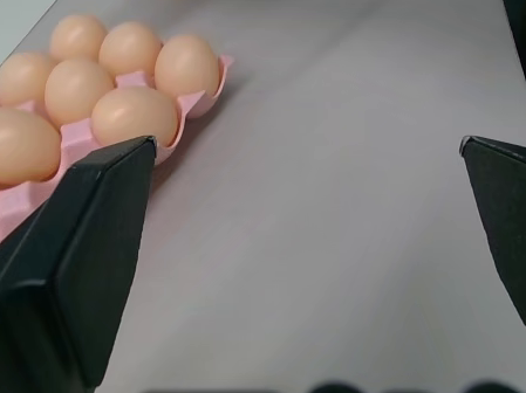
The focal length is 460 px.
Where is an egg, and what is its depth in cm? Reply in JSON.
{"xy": [8, 144], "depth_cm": 23.2}
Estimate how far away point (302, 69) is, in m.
0.310
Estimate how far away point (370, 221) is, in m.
0.224
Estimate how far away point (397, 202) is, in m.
0.229
